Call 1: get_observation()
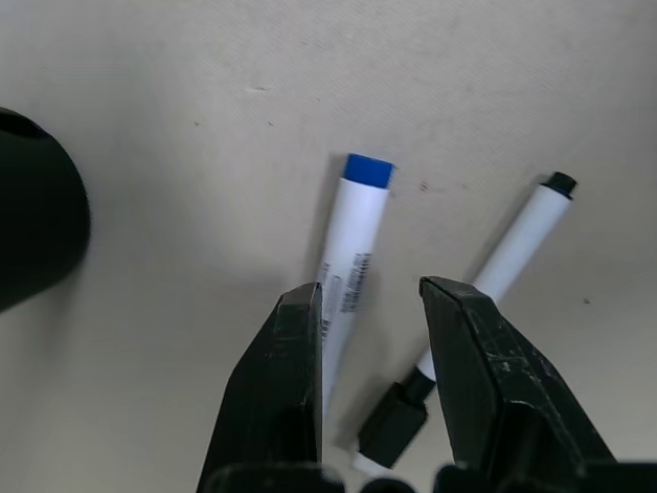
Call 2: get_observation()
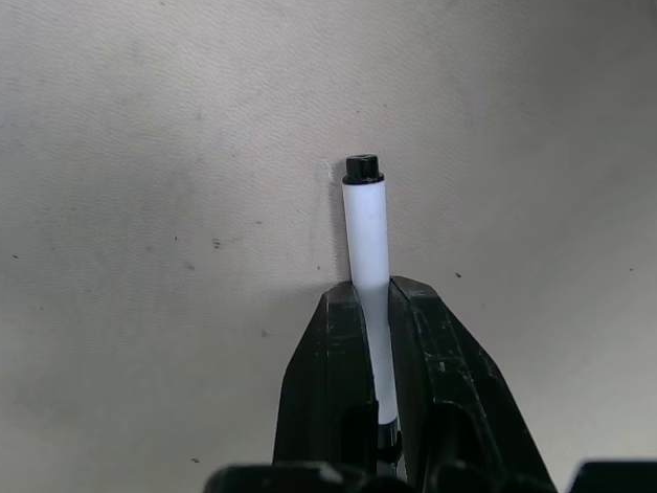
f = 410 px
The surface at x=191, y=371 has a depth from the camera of 11.7 cm.
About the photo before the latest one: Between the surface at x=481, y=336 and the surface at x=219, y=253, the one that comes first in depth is the surface at x=481, y=336.
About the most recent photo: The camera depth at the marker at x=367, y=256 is 9.4 cm.
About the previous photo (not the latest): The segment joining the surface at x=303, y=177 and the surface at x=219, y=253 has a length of 3.8 cm.
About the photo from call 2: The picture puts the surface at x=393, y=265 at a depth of 11.3 cm.
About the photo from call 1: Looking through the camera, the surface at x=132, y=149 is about 12.7 cm away.
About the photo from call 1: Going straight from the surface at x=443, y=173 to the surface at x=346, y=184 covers 2.9 cm.
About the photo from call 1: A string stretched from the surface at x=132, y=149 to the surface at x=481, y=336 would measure 11.3 cm.
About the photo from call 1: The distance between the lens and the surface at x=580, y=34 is 11.4 cm.
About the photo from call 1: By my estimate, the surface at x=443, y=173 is 12.5 cm from the camera.
